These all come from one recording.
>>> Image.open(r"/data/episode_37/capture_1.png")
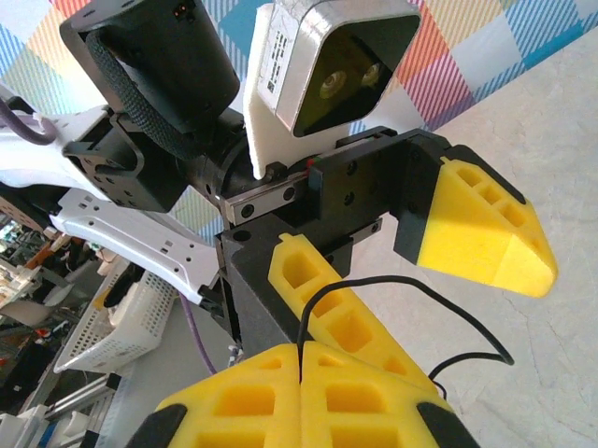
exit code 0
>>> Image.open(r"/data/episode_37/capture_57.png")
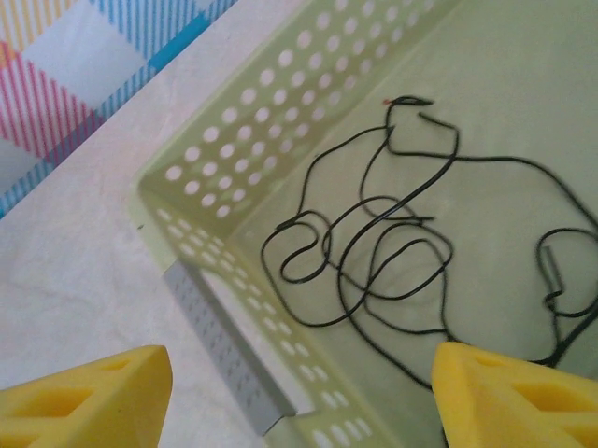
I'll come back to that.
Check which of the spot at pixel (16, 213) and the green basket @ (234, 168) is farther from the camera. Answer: I think the spot at pixel (16, 213).
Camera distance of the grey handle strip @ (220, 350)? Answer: Around 13 cm.
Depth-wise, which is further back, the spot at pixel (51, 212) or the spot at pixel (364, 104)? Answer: The farther one is the spot at pixel (51, 212).
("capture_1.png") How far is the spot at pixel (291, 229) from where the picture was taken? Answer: I'd say 13 cm.
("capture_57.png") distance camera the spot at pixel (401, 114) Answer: 24 cm.
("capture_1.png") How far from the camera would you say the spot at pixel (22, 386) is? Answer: About 276 cm.
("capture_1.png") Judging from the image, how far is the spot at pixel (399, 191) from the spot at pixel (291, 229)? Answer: Looks like 8 cm.
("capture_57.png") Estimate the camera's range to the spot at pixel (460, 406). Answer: Somewhere near 8 cm.
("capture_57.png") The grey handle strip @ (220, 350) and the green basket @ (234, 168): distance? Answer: Just about 12 cm.
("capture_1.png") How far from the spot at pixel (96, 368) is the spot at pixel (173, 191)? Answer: Estimated: 71 cm.
